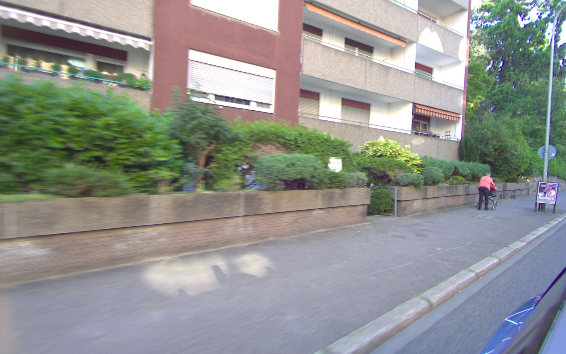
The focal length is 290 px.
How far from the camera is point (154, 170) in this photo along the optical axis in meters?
4.31

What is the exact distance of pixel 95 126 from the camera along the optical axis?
4029mm

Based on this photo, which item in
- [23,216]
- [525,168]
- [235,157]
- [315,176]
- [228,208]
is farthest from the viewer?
[525,168]

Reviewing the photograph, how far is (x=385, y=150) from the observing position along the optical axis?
32.2ft

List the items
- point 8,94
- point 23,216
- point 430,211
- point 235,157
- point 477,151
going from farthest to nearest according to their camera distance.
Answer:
point 477,151 → point 430,211 → point 235,157 → point 8,94 → point 23,216

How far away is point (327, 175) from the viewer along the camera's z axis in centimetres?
676

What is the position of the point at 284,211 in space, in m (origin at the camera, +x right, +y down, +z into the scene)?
(0.10, 0.74, 5.89)

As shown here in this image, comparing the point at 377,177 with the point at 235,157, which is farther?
the point at 377,177

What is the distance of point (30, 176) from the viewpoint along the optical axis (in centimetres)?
354

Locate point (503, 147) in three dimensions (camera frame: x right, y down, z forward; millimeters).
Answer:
(12669, -1406, 16562)

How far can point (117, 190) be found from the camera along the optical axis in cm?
394

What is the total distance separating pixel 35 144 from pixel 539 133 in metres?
34.6

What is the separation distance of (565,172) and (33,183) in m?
40.1

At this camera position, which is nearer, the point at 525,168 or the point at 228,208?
the point at 228,208

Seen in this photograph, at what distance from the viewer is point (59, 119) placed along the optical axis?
12.2 feet

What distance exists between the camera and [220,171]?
5691 millimetres

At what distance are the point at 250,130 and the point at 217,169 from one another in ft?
3.42

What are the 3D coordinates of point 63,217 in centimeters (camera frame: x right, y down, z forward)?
(-260, 51, 354)

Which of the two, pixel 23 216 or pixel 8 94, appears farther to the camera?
pixel 8 94

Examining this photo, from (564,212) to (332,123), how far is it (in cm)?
1004

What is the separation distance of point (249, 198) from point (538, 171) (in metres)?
24.7

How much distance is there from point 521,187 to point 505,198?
424 centimetres

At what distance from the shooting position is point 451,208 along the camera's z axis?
435 inches
